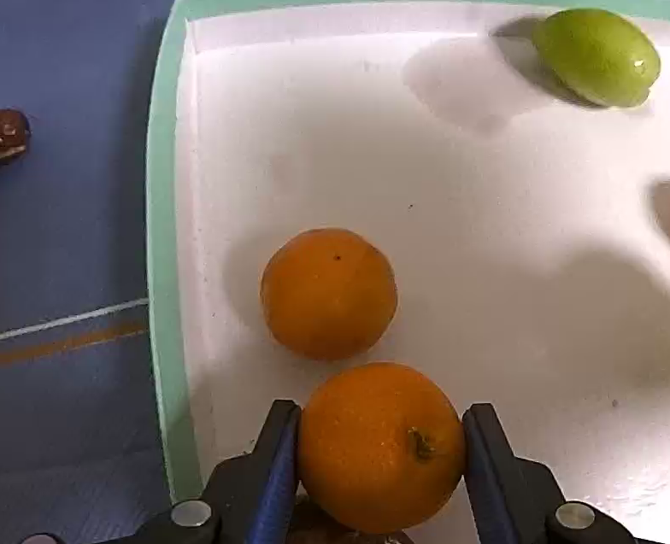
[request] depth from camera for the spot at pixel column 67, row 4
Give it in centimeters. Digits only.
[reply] 19.6
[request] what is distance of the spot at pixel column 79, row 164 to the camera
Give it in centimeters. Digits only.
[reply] 17.0
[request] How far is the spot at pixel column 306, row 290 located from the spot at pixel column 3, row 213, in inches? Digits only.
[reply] 4.8
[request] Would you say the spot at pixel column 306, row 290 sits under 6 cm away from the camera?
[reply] No
